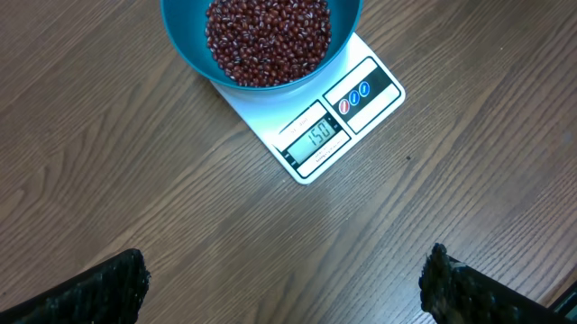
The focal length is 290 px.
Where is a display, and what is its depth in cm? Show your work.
Position in the image: (319, 134)
Edge pixels: (292, 157), (330, 125)
Apparent size = √((330 − 292)² + (157 − 125)²) = 50 px
Real size ≈ 5.3 cm
Distance from the camera = focal length × real size / apparent size = 290 × 5.3 / 50 = 30.7 cm
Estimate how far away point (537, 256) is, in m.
0.307
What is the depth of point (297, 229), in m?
0.323
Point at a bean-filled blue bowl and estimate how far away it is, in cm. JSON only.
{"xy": [185, 18], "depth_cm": 26.8}
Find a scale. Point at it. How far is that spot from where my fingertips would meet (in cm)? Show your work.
Where the fingertips would meet: at (286, 266), depth ≈ 9.5 cm
Scale: at (311, 117), depth ≈ 31.2 cm
Ahead = object depth − fingertip depth = 31.2 − 9.5 = 21.7 cm
Right of the fingertips ≈ 2.4 cm
Down from the fingertips ≈ -8.2 cm
Straight-line distance = √(ahead² + right² + down²) = √(21.7² + 2.4² + (-8.2)²) = 23.3 cm
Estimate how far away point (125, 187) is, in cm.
33.7
